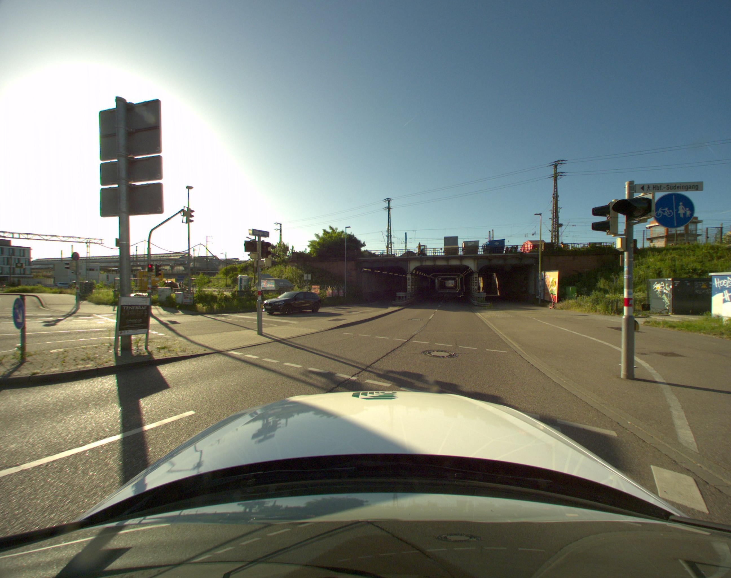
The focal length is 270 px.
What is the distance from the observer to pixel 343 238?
37518 mm

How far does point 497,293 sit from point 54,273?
93627mm

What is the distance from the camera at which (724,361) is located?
210 inches

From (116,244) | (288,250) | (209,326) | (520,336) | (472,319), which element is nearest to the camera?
(116,244)

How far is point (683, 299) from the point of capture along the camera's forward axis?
13475mm

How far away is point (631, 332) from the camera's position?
8949 millimetres

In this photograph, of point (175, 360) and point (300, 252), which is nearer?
point (175, 360)

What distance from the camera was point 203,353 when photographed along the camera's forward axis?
21.2 feet

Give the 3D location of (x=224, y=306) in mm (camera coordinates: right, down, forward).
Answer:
(-10610, 1390, 19840)

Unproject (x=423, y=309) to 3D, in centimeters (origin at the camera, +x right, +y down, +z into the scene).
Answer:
(442, 181, 2276)

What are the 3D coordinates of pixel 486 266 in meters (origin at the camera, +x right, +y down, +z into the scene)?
(15.09, -2.70, 35.60)

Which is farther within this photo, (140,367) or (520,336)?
(520,336)

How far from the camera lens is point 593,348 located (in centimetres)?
695

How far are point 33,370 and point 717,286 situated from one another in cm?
2139

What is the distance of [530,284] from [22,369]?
36630mm

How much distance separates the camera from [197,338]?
8513 mm

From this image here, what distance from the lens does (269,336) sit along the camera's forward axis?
9.00 metres

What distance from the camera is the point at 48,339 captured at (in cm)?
819

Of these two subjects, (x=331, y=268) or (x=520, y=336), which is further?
(x=331, y=268)

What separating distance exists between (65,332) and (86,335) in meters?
1.72

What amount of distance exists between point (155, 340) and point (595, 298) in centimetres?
2300

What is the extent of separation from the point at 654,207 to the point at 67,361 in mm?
11179

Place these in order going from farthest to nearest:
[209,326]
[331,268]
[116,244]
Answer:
[331,268] → [209,326] → [116,244]
